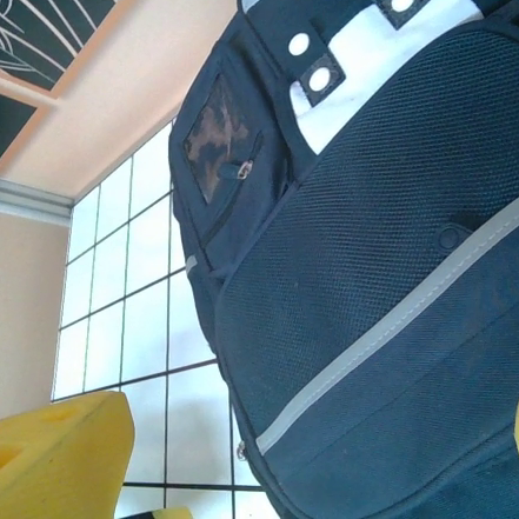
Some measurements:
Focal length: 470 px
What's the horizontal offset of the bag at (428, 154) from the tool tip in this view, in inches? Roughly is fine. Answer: Right: 2 in
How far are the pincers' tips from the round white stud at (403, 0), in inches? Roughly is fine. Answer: About 9 in
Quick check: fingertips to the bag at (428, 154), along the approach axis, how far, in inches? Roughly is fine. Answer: About 5 in
